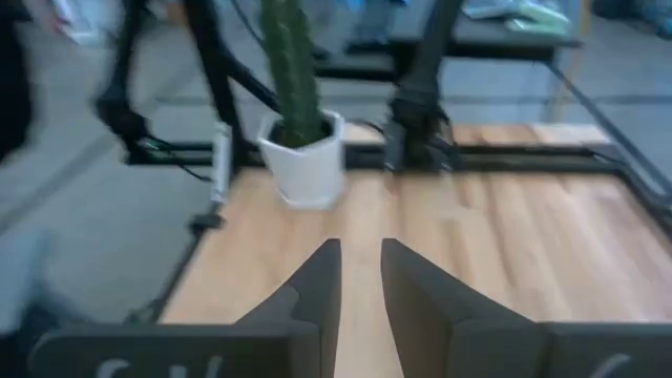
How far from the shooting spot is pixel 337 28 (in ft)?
3.656

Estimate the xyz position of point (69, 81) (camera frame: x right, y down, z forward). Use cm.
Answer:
(-266.8, -110.7, 341.8)

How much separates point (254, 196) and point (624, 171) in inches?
26.62

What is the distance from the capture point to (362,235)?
55.6cm

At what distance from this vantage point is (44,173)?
2148mm

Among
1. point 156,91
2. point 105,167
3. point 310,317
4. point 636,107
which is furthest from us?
point 156,91

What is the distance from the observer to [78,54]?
13.462ft

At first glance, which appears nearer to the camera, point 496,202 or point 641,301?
point 641,301

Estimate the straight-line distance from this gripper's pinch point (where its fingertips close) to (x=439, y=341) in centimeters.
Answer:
4.7

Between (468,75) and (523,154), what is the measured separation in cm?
252.8

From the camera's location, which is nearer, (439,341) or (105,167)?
(439,341)

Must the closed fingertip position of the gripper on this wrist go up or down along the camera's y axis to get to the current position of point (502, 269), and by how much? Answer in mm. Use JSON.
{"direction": "down", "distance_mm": 94}

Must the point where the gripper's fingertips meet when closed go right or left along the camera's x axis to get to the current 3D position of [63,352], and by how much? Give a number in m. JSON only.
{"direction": "left", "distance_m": 0.038}

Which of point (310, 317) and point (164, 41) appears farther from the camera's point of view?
point (164, 41)

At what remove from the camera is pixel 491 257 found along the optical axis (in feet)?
1.653

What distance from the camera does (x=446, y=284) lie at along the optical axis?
7.4 cm

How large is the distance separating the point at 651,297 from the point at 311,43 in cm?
56.2

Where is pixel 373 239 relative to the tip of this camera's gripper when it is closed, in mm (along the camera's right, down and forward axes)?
(54, 61, 439)

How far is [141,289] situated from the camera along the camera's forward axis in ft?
1.779

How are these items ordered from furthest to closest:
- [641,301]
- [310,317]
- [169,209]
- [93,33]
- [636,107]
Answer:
[93,33]
[636,107]
[169,209]
[641,301]
[310,317]

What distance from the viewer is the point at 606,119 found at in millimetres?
2303

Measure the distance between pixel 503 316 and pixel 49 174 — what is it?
9.046 feet

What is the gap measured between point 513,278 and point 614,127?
2.410 meters

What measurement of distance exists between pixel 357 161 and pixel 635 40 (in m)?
4.192

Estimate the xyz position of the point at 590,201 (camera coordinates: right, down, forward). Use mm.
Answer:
(440, 18, 577)

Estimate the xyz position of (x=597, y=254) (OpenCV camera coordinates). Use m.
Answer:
(0.387, 0.093, 0.493)

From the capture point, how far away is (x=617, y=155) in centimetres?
63.6
